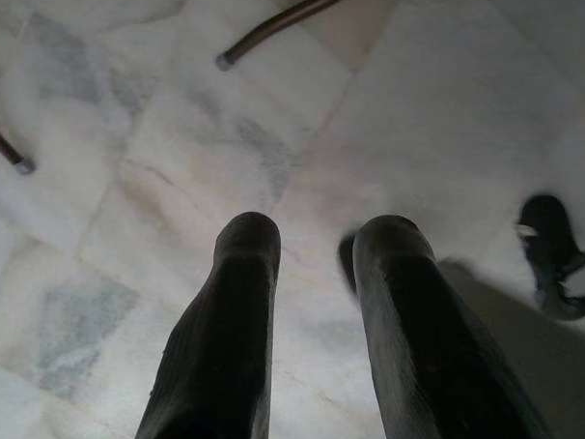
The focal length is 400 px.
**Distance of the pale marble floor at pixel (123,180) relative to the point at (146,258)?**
5.3 inches

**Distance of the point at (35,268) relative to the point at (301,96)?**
21.3 inches

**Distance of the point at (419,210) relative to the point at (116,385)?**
23.0 inches

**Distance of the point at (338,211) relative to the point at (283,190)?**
3.6 inches

